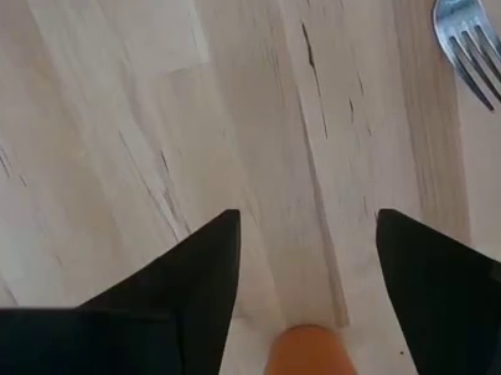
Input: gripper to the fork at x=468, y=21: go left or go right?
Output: Right, as far as I can tell.
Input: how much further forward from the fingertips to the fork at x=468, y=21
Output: 132 mm.
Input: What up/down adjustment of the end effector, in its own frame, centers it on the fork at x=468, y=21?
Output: Move the gripper 48 mm up.
